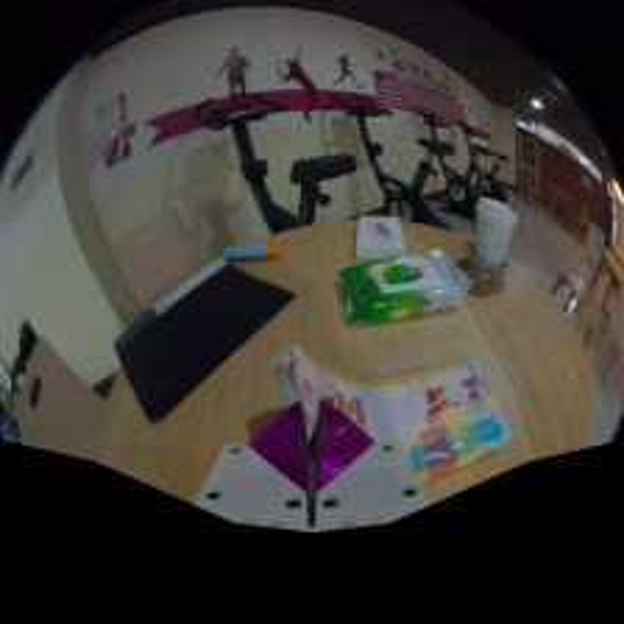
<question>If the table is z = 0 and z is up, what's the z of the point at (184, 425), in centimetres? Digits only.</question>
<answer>0.0</answer>
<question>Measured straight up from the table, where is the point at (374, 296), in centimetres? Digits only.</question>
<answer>3.1</answer>
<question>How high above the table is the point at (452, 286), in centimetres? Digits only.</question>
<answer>3.9</answer>
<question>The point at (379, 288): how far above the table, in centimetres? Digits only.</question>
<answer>3.4</answer>
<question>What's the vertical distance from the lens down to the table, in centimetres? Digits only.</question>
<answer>26.5</answer>
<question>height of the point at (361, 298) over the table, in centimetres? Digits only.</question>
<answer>2.4</answer>
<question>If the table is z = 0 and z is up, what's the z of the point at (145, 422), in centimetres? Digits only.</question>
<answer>0.0</answer>
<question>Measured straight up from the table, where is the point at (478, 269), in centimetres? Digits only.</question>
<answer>3.2</answer>
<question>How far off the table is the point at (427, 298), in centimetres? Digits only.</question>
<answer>3.0</answer>
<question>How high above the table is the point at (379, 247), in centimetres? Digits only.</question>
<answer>2.6</answer>
